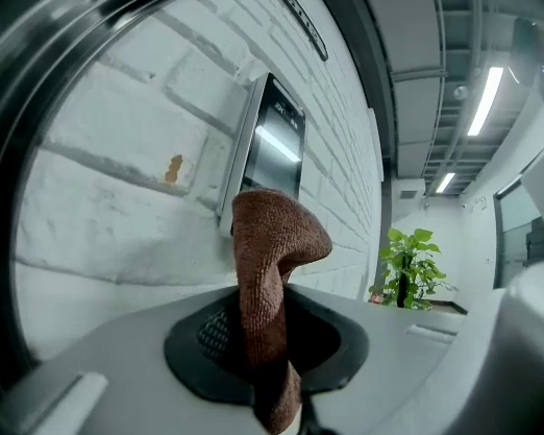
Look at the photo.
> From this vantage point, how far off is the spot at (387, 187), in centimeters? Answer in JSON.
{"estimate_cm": 296.8}
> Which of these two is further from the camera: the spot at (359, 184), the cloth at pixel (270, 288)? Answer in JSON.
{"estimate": "spot at (359, 184)"}
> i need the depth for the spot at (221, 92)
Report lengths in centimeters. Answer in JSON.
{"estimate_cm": 10.5}
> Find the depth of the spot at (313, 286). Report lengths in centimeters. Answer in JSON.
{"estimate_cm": 27.7}
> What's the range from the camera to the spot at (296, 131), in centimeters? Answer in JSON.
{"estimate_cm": 15.0}
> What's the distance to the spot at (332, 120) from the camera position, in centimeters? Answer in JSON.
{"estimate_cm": 33.5}
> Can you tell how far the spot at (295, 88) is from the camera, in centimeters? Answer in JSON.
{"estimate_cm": 19.6}
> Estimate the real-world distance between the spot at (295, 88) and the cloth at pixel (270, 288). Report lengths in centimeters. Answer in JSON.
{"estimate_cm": 26.4}
